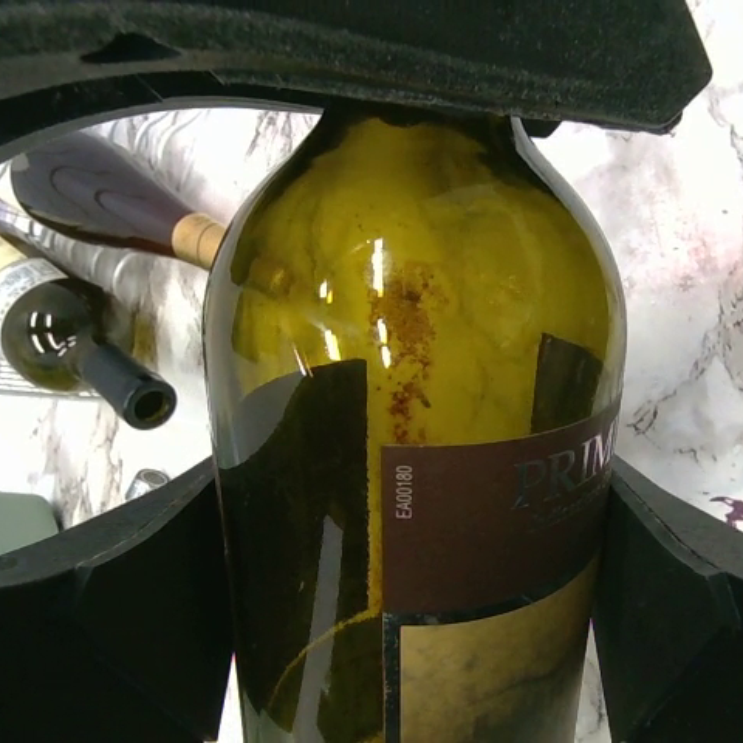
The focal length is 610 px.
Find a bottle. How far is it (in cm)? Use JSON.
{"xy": [415, 316], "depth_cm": 7.9}
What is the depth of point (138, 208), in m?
0.352
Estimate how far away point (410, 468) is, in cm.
8.1
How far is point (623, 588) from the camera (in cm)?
10.5
